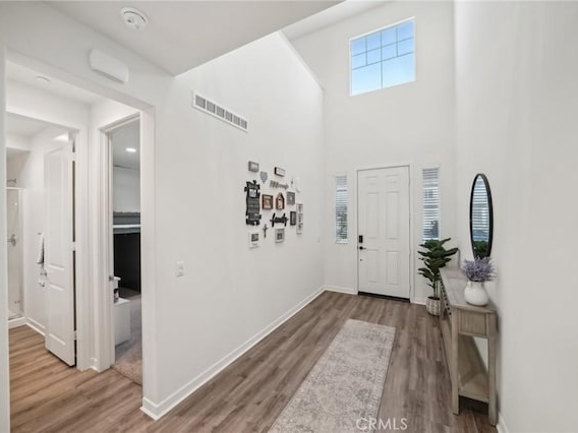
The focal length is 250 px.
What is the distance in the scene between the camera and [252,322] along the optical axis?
2.91m

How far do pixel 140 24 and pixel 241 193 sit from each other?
5.23 feet

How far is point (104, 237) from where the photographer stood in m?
2.37

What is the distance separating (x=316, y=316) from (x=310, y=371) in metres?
1.35

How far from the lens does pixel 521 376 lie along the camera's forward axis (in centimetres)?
142

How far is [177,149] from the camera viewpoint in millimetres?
2015

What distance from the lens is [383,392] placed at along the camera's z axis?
211 cm

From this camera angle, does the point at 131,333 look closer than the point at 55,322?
No

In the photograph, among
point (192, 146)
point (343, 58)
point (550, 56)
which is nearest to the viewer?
point (550, 56)

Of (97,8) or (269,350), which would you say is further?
(269,350)

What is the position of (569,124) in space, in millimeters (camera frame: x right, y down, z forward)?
(1132, -372, 1015)

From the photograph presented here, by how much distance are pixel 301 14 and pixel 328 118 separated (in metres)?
3.90

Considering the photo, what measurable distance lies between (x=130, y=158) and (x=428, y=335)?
5.94 metres

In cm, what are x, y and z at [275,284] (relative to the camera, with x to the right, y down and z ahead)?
(-18, 92, 337)

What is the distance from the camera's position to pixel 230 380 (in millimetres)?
2257

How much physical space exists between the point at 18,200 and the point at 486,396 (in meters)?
5.49

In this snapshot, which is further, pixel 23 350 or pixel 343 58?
pixel 343 58

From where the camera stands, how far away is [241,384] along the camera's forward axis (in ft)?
7.21

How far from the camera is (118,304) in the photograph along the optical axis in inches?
111

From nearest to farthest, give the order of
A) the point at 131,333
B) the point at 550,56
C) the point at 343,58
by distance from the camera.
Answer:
1. the point at 550,56
2. the point at 131,333
3. the point at 343,58

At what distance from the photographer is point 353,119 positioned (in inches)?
191

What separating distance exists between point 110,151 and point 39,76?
2.31ft

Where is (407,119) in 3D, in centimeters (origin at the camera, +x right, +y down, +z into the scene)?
(208, -170, 438)
